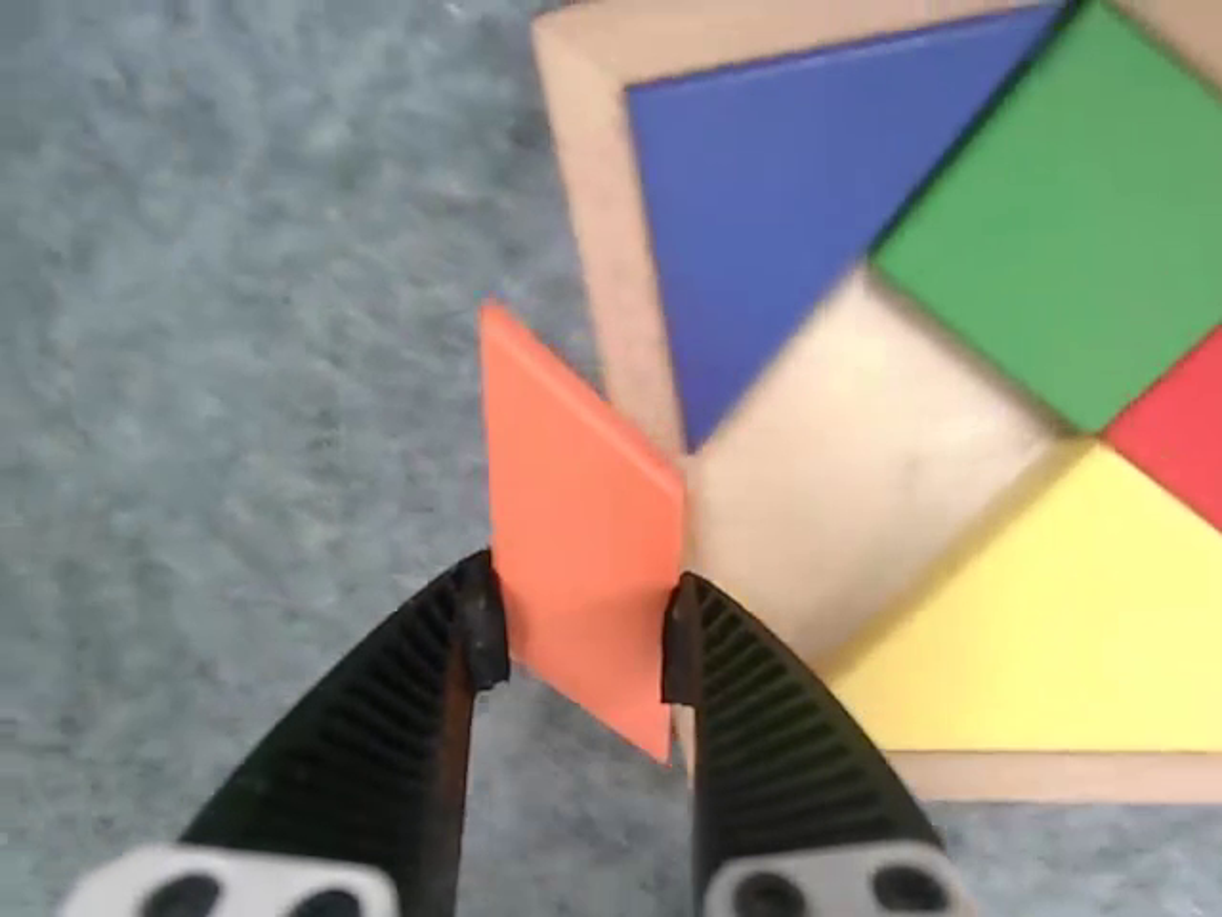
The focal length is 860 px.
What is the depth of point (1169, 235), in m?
0.109
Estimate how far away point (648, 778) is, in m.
0.165
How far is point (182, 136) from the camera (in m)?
0.131
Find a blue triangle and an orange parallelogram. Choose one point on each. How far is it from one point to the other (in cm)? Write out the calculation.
Blue triangle: at (762, 172), depth ~ 11.5 cm
Orange parallelogram: at (583, 516), depth ~ 12.4 cm
Difference across the image ~ 5.3 cm
Depth difference = 12.4 - 11.5 = 0.9 cm
Distance = sqrt(difference across the image**2 + depth difference**2) = sqrt(5.3**2 + 0.9**2) = 5.4 cm
